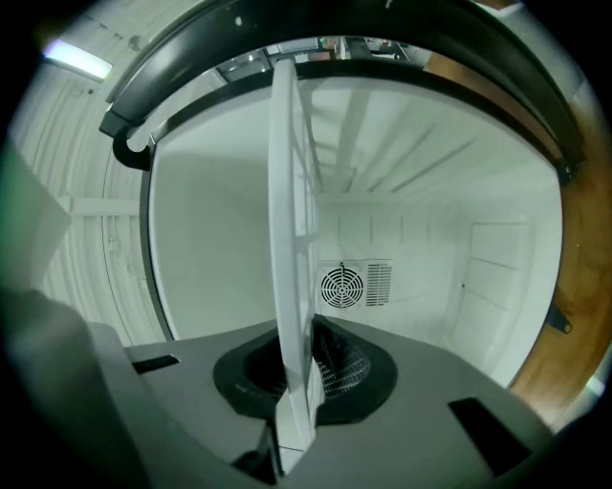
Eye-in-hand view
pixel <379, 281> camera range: 255 mm
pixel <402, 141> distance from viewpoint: 84 mm
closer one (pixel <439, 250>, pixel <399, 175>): Pixel <399, 175>
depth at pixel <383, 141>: 88 mm
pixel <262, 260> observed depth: 232 mm
